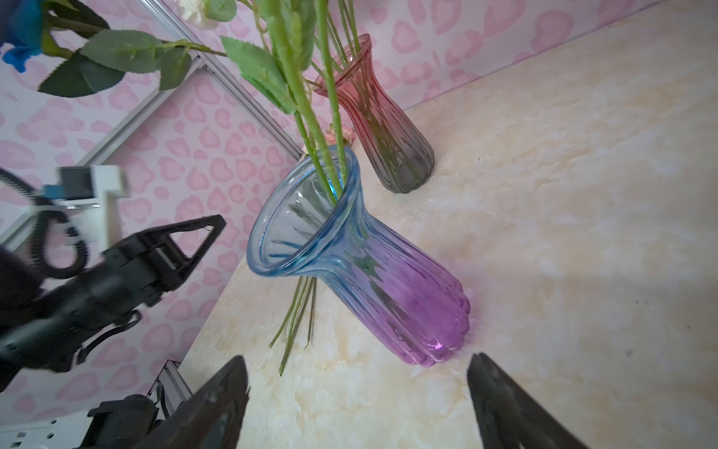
- my fingertips and the blue-to-purple vase at (361, 272), less than 0.2 m apart?
a) No
b) Yes
- b) Yes
